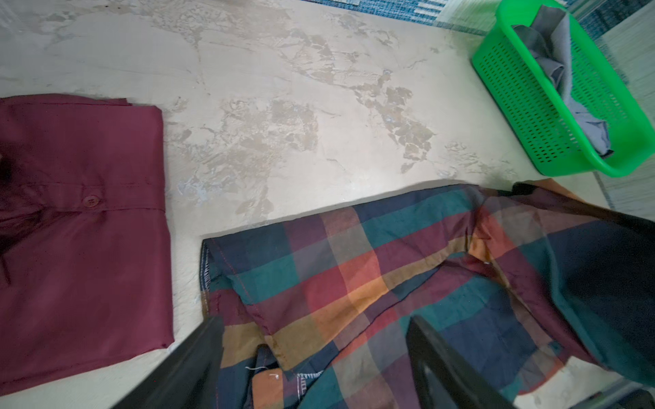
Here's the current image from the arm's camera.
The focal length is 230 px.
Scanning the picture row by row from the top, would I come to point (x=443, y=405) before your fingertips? No.
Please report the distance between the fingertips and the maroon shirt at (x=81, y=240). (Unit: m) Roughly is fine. Something like 0.25 m.
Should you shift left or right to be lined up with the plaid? Pretty sure it's right.
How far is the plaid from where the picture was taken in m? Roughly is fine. It's roughly 0.29 m from the lens.
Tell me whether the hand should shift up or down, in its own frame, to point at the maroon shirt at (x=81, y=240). Move down.
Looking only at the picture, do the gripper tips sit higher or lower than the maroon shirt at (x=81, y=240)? The gripper tips are lower in the picture.
